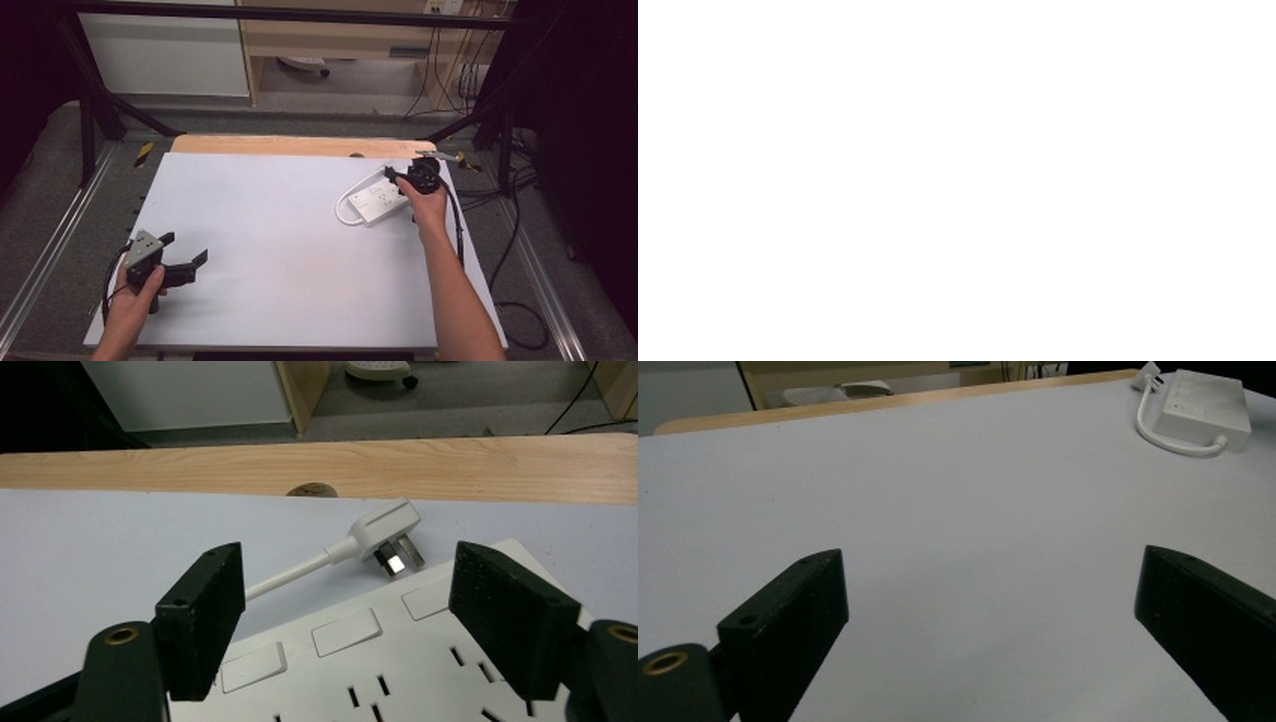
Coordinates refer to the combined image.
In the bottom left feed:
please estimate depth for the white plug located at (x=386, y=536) About 16.8cm.
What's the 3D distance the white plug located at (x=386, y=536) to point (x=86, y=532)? About 26.2cm.
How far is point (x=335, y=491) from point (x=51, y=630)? About 22.7cm.
